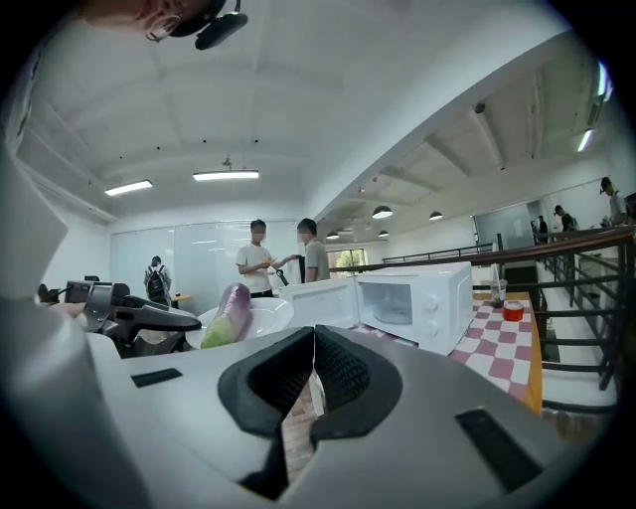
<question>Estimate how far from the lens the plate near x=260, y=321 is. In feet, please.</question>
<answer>Approximately 0.7 feet</answer>
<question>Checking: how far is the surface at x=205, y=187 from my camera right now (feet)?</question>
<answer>Approximately 10.6 feet</answer>
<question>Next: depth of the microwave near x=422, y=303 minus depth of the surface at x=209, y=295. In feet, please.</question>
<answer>Approximately -9.3 feet</answer>
